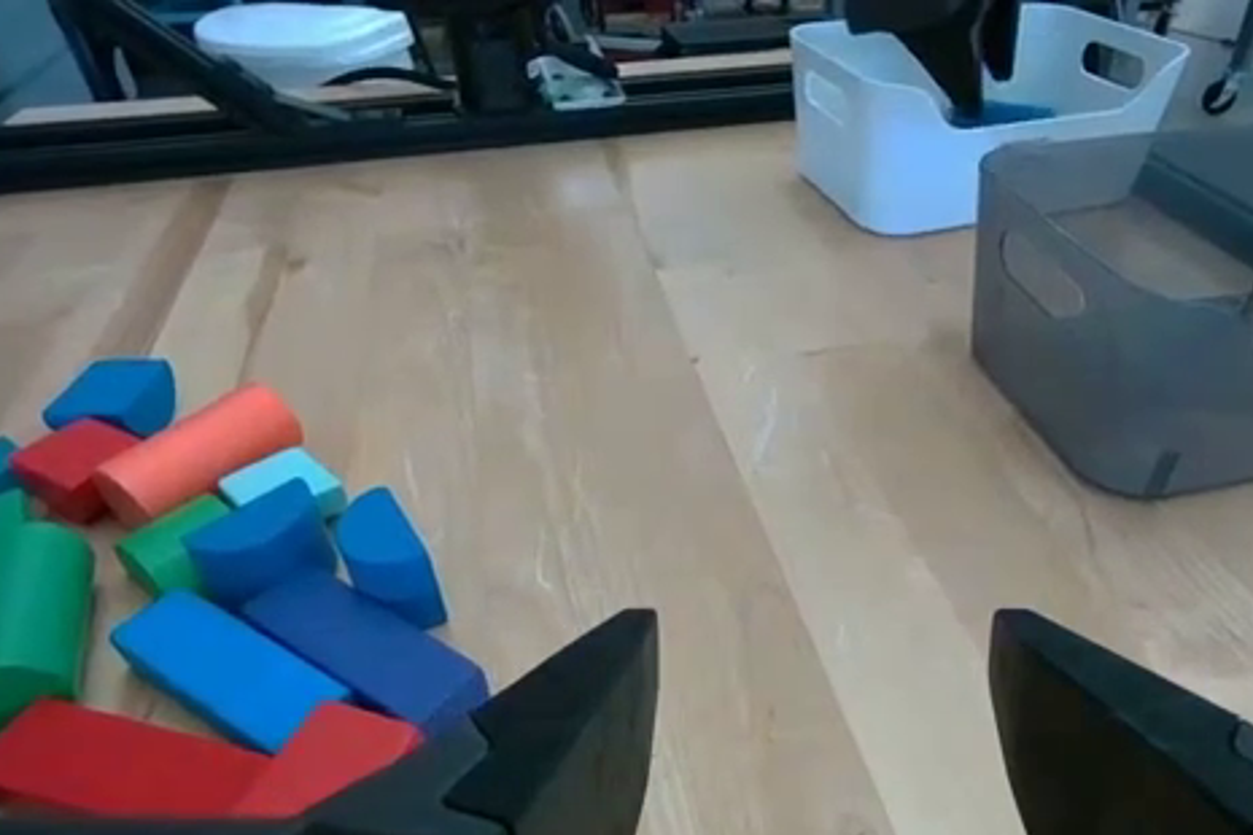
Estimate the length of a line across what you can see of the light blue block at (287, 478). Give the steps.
True span ≈ 4.0 cm
Edges: (231, 472), (341, 485)
Span in pixels = √((341 − 231)² + (485 − 472)²) = 111 px
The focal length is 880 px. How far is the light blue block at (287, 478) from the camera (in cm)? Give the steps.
Distance = focal length × true span ÷ span in pixels = 880 × 4.0 ÷ 111 = 31.7 cm
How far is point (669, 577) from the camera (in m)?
0.286
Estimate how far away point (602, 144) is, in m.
0.598
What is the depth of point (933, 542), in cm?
29.8
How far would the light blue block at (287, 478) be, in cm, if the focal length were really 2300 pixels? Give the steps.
Distance = focal length × true span ÷ span in pixels = 2300 × 4.0 ÷ 111 = 82.9 cm
